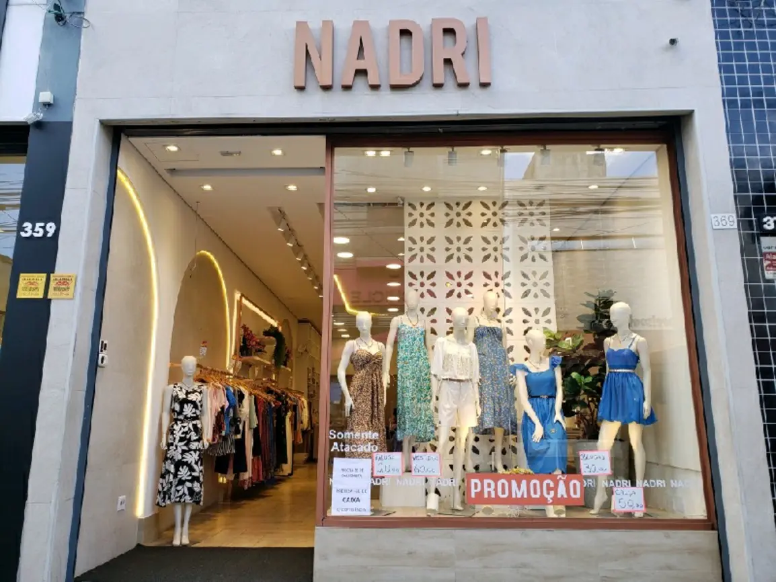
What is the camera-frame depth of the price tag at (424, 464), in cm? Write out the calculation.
Edge pixels: (411, 464), (440, 464)
Real span across the view ≈ 22.9 cm
Span in pixels = 440 - 411 = 29 px
Focal length ≈ 580 px
Depth = focal length · real span / span in pixels = 580 · 22.9 / 29 = 458.0 cm
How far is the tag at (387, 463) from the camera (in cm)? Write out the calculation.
Edge pixels: (372, 464), (402, 464)
Real span across the view ≈ 23.9 cm
Span in pixels = 402 - 372 = 30 px
Depth = focal length · real span / span in pixels = 580 · 23.9 / 30 = 462.1 cm
